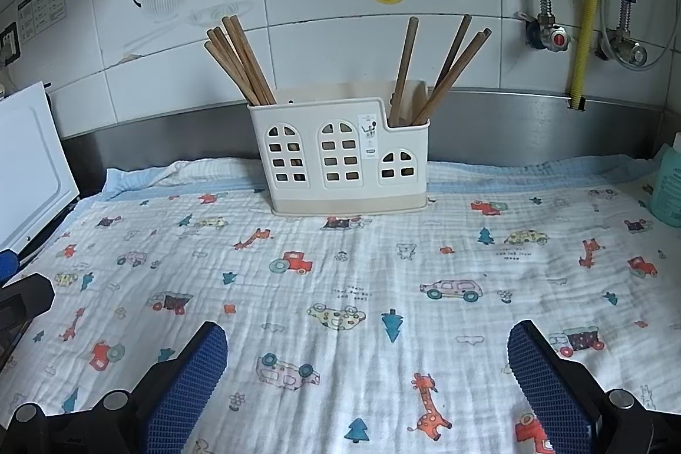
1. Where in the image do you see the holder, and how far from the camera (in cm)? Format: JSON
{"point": [340, 154], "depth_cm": 38.7}
